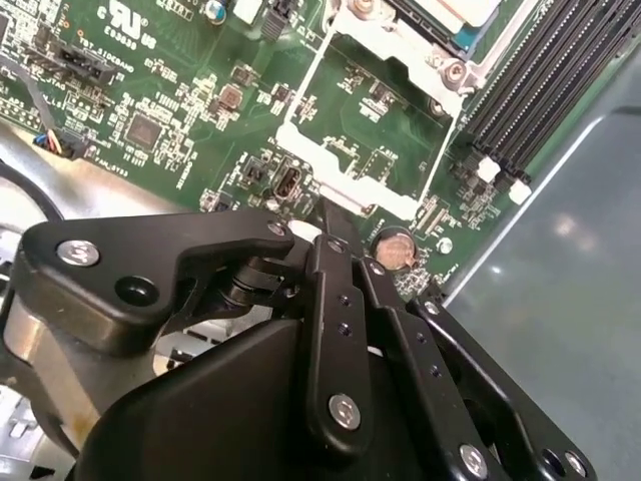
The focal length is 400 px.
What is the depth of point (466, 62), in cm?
16.1
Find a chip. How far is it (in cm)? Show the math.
Pixel: (143, 132)
Edges: (137, 144), (149, 120)
Span in the image = sqrt((149 - 137)^2 + (144 - 120)^2) = 27 px
Real span: about 1.1 cm
Depth = focal length * real span / span in the image = 400 * 1.1 / 27 = 16.3 cm
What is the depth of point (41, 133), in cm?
13.8
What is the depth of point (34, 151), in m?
0.166
